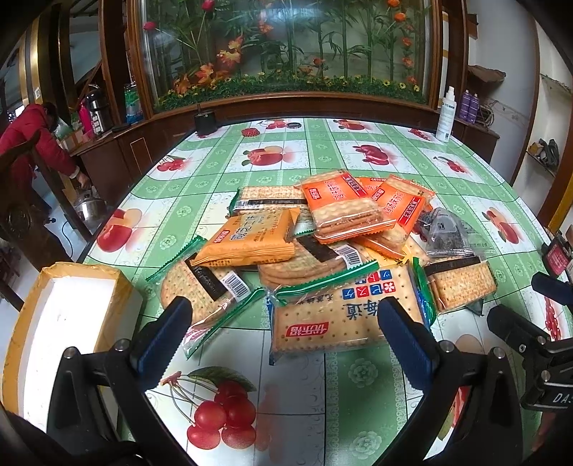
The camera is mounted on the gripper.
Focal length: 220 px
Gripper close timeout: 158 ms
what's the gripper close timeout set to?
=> 158 ms
How far from the camera would you say the point at 262,224 is?
=> 7.4 inches
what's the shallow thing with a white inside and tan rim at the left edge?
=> an empty tray or box
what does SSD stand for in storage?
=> solid-state drive
In this photo, does the yellow-orange pack located at 251,237 lie less than 3 inches from the point the shot was taken from?
=> Nope
What's the camera depth reading for the fruit-print tablecloth located at 322,151?
=> 15.1 inches
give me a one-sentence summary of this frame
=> A pile of packaged snacks sits on a table with a fruit-print checked cloth, with black gripper parts at the bottom and right edges and a person in red in the left background.
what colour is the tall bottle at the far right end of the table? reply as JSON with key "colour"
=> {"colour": "white"}
Please report the distance between the lens and the point located at 340,315.
=> 5.5 inches
